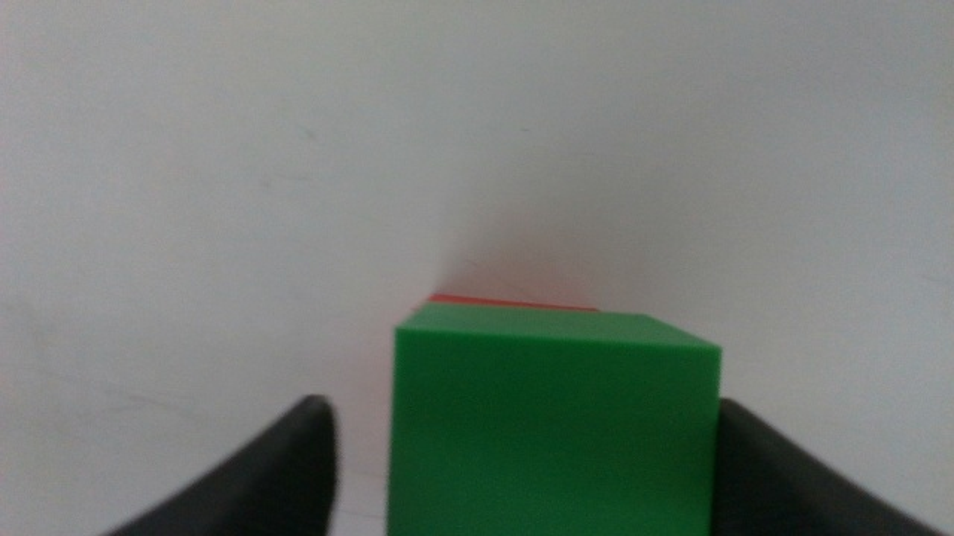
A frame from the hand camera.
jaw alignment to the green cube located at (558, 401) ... Right: 1 centimetre; up: 1 centimetre
